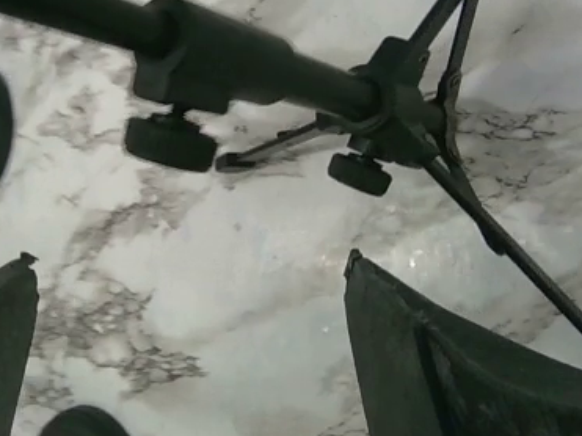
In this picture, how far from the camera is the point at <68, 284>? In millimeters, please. 397
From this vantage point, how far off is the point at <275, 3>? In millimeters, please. 307
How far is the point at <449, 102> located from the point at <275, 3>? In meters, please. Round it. 0.11
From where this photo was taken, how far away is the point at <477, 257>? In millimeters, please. 252
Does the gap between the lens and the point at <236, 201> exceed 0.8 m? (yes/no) no
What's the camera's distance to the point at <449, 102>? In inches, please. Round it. 9
